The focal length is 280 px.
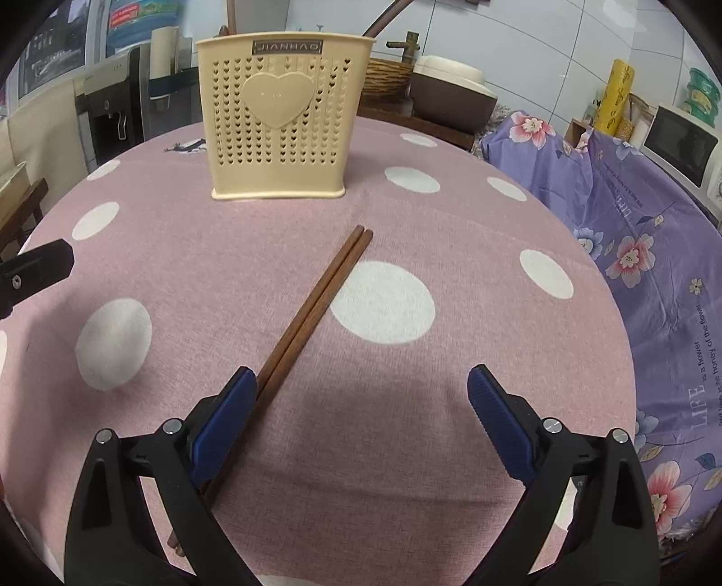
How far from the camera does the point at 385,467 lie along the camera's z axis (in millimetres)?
108

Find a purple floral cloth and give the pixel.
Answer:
(654, 217)

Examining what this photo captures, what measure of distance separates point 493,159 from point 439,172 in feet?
1.24

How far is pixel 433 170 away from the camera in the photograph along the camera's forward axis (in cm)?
34.5

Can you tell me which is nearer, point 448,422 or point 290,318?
point 448,422

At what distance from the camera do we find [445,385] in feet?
0.47

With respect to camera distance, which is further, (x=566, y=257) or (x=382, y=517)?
(x=566, y=257)

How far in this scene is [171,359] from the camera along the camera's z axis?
0.405ft

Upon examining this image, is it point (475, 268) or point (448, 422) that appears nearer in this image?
point (448, 422)

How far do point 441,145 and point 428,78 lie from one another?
0.815 ft

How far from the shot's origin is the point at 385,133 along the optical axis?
43.5 cm

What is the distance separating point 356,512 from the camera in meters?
0.09

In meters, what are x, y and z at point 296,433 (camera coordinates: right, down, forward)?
(-0.030, 0.066, 0.113)

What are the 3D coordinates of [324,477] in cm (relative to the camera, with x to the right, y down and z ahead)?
(-1.7, 8.2, 10.1)

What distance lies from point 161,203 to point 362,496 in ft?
0.97

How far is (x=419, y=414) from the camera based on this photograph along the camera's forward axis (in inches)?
5.06

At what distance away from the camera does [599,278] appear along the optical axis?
0.25 metres

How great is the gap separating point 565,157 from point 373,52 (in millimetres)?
802
